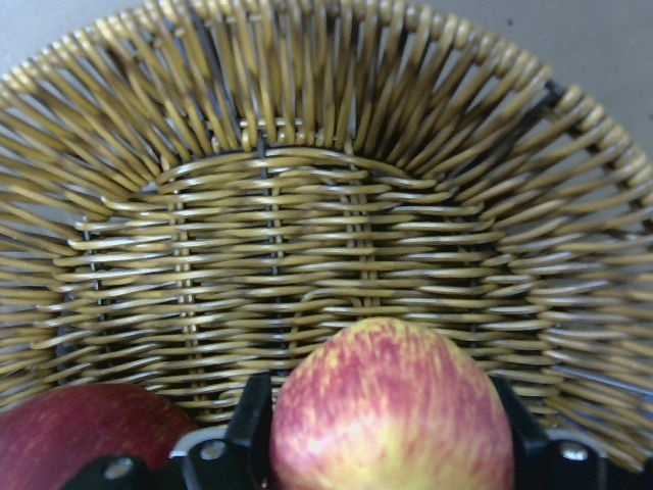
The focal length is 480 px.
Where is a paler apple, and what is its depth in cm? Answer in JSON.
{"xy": [389, 408], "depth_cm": 10.5}
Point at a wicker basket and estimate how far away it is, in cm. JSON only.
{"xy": [239, 179], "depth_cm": 16.3}
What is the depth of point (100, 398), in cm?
14.6
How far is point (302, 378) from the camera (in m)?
0.120
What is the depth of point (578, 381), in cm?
16.8
